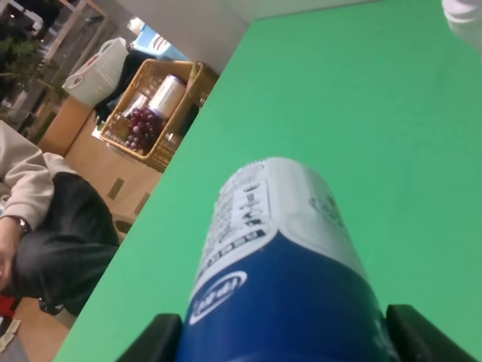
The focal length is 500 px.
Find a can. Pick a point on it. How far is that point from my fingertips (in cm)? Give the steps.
Where the fingertips would meet: pixel (285, 333), depth ≈ 12.0 cm
Can: pixel (165, 99), depth ≈ 140.8 cm
Forward = object depth - fingertip depth = 140.8 - 12.0 = 128.8 cm
Right of the fingertips ≈ -28.3 cm
Down from the fingertips ≈ -32.3 cm
Distance = sqrt(forward^2 + right^2 + down^2) = sqrt(128.8^2 + (-28.3)^2 + (-32.3)^2) = 135.8 cm
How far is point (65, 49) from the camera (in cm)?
438.8
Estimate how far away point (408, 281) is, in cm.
38.1
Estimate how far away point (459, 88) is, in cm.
44.4
